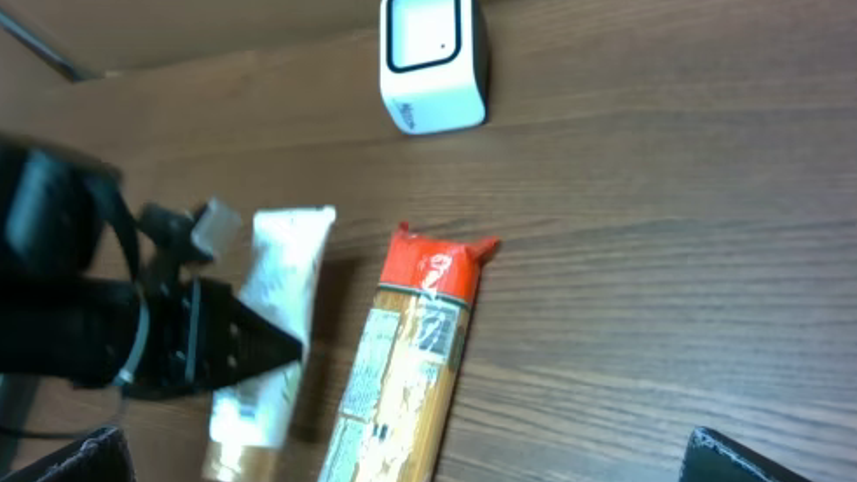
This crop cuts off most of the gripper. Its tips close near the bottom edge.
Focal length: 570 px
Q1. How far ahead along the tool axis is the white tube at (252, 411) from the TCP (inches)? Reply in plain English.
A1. Looking down the gripper's axis, the fingertips are behind the white tube at (252, 411) by 9.7 in.

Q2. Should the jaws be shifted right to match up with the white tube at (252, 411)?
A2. no

